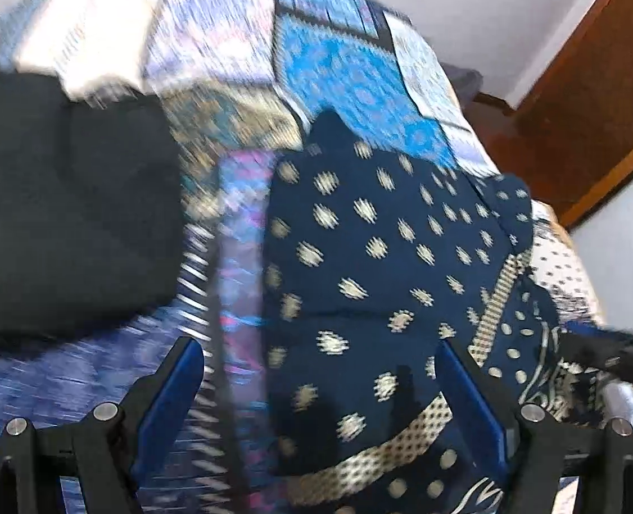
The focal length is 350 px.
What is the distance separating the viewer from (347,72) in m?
0.417

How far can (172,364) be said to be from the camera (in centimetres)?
8.8

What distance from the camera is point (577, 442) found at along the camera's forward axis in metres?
0.054

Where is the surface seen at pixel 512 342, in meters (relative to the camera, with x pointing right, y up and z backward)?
(0.127, -0.056, -0.194)

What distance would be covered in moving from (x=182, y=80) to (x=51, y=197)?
0.712ft

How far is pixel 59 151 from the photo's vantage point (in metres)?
0.184

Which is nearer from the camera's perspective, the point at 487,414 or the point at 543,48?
the point at 487,414

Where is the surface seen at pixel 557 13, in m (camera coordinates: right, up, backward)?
(1.342, 1.351, -1.191)

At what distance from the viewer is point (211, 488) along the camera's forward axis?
0.446 feet

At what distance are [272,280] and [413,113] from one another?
379mm

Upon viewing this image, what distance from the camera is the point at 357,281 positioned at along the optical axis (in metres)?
0.163

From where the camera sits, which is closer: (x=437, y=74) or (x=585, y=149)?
(x=437, y=74)

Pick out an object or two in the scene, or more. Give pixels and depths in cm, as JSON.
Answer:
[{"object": "folded black garment", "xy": [31, 221], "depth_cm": 12.5}, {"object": "patchwork bedspread", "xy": [352, 58], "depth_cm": 43.0}]

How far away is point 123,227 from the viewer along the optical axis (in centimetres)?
15.6

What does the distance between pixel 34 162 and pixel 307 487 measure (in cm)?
24.3

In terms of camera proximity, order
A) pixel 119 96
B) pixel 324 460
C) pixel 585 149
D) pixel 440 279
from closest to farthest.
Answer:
pixel 324 460 → pixel 440 279 → pixel 119 96 → pixel 585 149

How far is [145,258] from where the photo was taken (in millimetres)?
156

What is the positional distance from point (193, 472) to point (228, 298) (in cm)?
9.9
